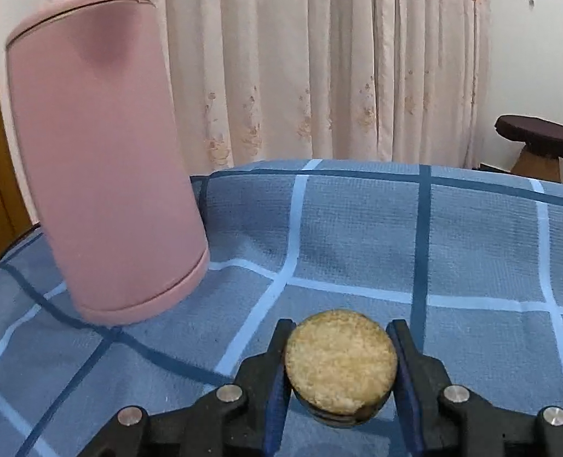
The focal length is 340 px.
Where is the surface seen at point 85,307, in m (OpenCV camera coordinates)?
(-0.158, 0.059, 0.229)

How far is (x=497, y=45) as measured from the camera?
1778mm

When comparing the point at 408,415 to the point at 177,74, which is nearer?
the point at 408,415

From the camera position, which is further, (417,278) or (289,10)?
(289,10)

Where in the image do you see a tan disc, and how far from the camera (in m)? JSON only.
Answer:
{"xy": [341, 369], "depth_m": 0.089}

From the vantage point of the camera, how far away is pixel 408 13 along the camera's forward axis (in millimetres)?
1236

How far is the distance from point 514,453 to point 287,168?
11.21 inches

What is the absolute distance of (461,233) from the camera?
233 millimetres

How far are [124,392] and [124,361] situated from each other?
2.6 centimetres

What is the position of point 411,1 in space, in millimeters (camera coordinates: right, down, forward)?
(543, -1066, 1215)

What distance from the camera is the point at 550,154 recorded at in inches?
56.40

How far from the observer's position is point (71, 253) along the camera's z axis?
0.206 meters

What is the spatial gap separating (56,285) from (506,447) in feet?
1.148

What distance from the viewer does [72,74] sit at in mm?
155

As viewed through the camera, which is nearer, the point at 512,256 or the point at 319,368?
the point at 319,368

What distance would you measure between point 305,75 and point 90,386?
107.4 centimetres

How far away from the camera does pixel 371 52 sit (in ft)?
3.635

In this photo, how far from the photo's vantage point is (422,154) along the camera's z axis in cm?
170.1
